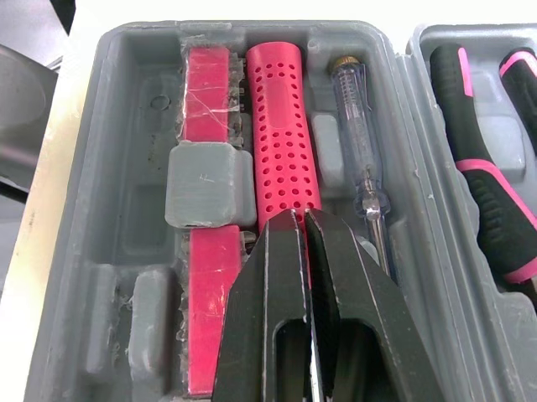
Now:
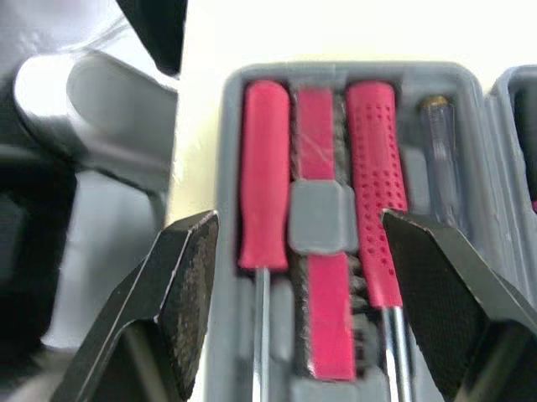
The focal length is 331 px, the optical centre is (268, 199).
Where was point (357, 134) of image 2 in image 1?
[256, 95]
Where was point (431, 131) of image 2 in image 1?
[343, 93]
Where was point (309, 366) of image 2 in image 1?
[186, 379]
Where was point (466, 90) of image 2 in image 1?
[376, 49]
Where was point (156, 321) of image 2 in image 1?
on the gripper
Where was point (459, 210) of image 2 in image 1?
[377, 175]
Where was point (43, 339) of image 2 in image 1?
out of view
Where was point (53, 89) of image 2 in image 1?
out of view
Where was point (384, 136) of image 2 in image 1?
[288, 96]
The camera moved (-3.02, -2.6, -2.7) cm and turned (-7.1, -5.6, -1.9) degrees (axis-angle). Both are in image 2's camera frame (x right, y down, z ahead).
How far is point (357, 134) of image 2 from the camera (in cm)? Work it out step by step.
In image 1: (256, 95)
Lens distortion: small
Without the rotation = (256, 95) rotated by (7.1, 5.6, 1.9) degrees = (293, 48)
Shift in y = 48 - 134 = -86 px
Pixels from centre = 48 - 199 = -151 px
Depth = (focal length * move down - pixels from centre * move ahead) / shift = (331 * (-2.6) - (-151) * (-2.7)) / (-86) = (-860.6 - 407.7) / (-86) = -1268.3 / (-86) = 14.7 cm
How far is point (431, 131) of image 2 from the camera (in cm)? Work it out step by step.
In image 1: (343, 93)
Lens distortion: small
Without the rotation = (343, 93) rotated by (7.1, 5.6, 1.9) degrees = (387, 45)
Shift in y = 45 - 131 = -86 px
Pixels from centre = 45 - 199 = -154 px
Depth = (focal length * move down - pixels from centre * move ahead) / shift = (331 * (-2.6) - (-154) * (-2.7)) / (-86) = (-860.6 - 415.8) / (-86) = -1276.4 / (-86) = 14.8 cm
